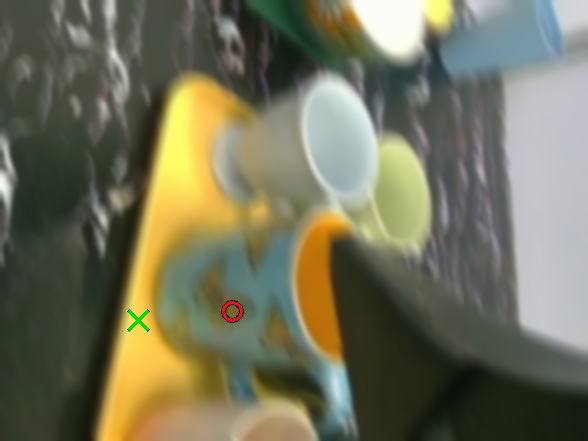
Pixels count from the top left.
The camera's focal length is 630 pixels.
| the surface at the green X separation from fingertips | 10.0 inches |
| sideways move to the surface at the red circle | right by 0.4 inches |
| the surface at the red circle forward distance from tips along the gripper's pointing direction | 3.2 inches |
